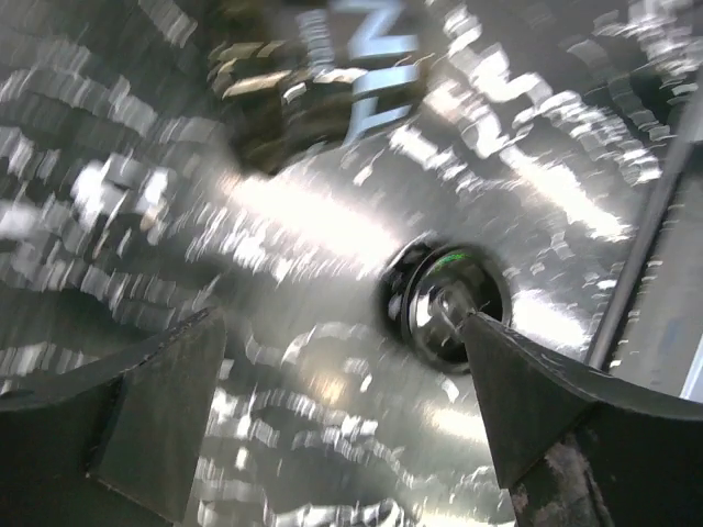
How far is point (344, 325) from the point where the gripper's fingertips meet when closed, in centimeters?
12.8

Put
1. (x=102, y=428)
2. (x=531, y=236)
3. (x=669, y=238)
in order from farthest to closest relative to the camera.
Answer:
1. (x=669, y=238)
2. (x=531, y=236)
3. (x=102, y=428)

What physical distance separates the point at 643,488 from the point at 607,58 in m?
0.373

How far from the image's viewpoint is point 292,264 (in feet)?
0.840

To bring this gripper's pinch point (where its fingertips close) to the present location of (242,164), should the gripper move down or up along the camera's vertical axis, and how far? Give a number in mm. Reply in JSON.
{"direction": "up", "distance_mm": 76}

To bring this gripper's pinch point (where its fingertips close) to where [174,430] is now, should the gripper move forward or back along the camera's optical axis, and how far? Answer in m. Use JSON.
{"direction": "back", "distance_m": 0.045}

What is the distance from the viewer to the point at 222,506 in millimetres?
260

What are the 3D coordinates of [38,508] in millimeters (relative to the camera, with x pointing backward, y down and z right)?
(-64, 36, -47)

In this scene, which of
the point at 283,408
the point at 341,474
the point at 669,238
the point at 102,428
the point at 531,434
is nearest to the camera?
the point at 102,428

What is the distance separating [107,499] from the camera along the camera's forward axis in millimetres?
77

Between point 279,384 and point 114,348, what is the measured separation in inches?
3.72

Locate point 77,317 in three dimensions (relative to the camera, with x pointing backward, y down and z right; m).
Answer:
(-0.215, 0.026, -0.140)

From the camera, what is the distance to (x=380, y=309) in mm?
285

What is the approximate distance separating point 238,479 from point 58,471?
22.3 centimetres

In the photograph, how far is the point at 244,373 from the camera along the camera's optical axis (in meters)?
0.254

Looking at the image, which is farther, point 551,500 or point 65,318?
point 65,318

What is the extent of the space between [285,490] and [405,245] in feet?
0.584

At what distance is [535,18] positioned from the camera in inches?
11.85

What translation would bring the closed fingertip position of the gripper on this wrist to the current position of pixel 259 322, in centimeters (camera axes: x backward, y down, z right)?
(-10.4, 1.3, -5.3)

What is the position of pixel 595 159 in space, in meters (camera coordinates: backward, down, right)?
(-0.345, -0.088, 0.197)

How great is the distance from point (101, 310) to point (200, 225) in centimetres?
6.6

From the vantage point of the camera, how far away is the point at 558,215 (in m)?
0.337

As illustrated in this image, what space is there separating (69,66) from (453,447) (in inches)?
13.36

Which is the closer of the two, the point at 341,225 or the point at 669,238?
the point at 341,225

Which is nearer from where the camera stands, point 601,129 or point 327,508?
point 327,508

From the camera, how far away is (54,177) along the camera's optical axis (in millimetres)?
203

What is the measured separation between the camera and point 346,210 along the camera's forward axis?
0.265 metres
